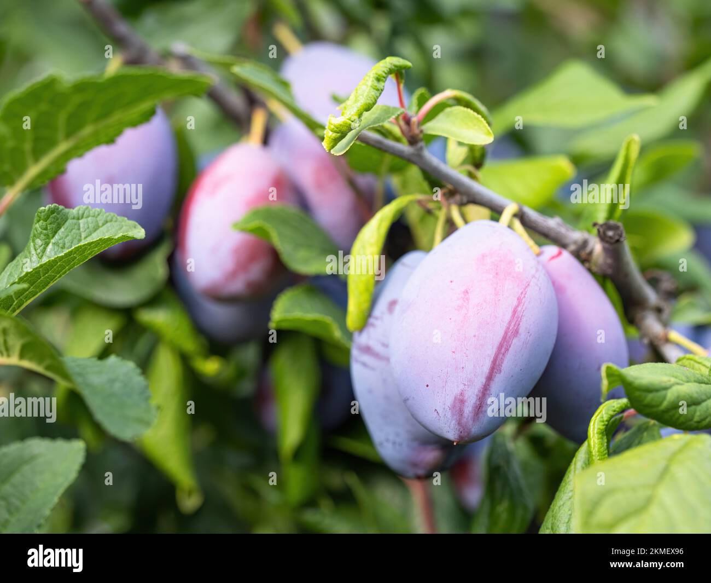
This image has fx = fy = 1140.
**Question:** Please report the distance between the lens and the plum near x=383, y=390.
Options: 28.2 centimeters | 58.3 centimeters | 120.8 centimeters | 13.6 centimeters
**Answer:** 28.2 centimeters

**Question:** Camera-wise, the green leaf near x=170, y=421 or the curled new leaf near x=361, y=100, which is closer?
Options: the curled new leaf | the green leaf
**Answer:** the curled new leaf

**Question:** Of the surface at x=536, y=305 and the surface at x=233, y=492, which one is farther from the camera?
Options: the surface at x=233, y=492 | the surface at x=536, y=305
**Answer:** the surface at x=233, y=492

